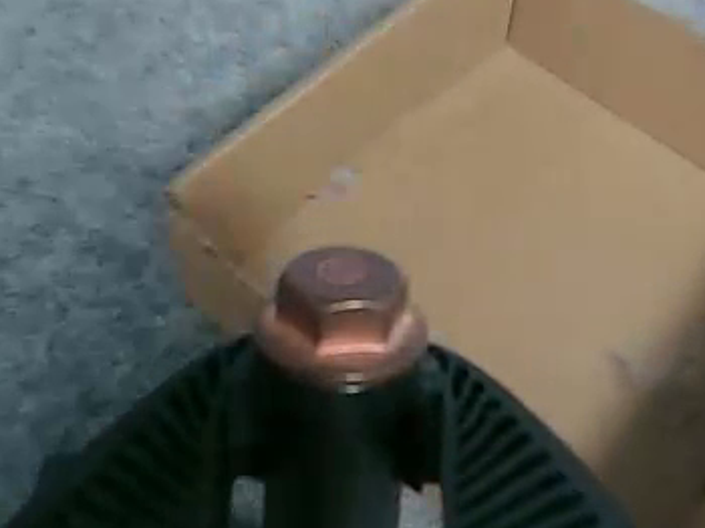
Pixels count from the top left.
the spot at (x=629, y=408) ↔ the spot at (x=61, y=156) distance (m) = 0.196
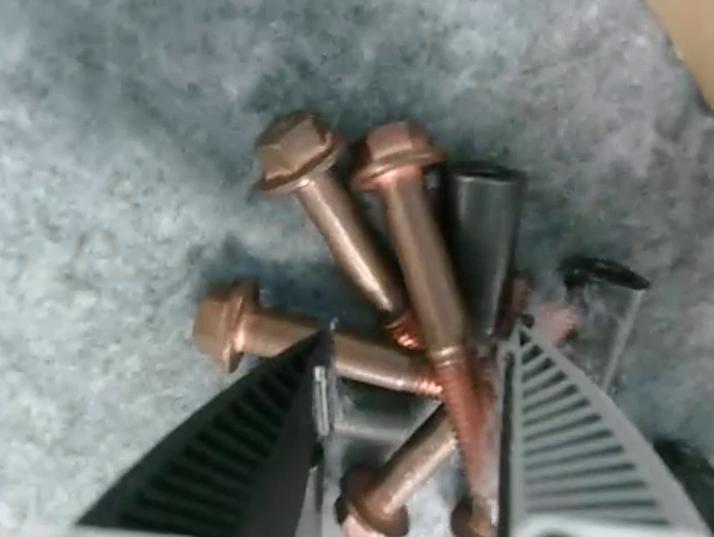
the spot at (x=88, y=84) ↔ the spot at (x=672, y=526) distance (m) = 0.116
